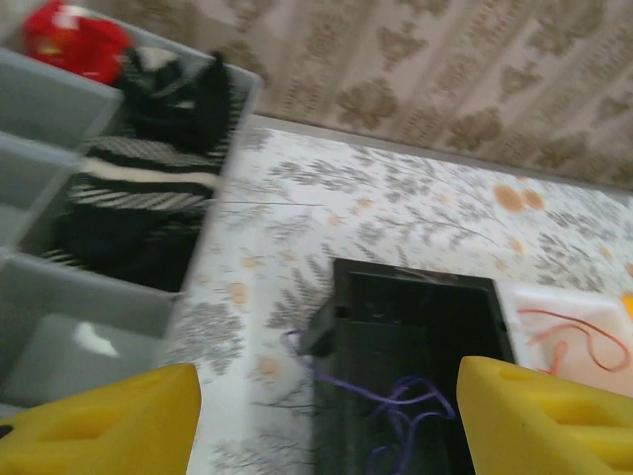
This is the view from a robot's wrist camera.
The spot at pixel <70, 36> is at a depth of 25.4 cm.
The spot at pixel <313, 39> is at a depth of 34.6 cm.
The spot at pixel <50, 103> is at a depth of 23.3 cm.
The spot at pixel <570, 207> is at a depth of 48.0 cm.
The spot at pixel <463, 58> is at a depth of 37.4 cm.
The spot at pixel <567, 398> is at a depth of 7.1 cm.
